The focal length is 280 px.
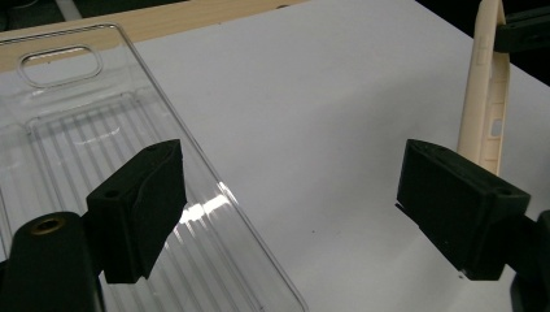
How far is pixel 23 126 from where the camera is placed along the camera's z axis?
23.5cm

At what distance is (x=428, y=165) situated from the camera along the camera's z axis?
0.086 metres

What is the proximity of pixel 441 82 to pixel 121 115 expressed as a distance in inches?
16.03

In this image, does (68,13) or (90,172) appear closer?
(90,172)

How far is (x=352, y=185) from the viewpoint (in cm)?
26.6

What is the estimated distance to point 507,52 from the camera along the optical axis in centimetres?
23.0

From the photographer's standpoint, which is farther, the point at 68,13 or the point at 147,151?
the point at 68,13

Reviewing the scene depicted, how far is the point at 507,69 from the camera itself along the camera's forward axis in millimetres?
241

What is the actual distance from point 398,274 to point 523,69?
1.543 feet

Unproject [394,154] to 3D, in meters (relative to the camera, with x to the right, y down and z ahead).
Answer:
(0.130, -0.001, 0.299)

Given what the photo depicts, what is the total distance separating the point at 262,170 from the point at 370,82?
0.203m

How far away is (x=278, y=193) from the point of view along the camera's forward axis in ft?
0.808

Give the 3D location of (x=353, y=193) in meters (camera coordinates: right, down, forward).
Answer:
(0.074, 0.035, 0.261)

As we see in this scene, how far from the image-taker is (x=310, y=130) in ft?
0.968

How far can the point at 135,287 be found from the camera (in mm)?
185

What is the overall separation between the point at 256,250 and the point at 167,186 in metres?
0.145

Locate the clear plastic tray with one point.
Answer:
[78, 130]

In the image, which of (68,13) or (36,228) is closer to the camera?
(36,228)
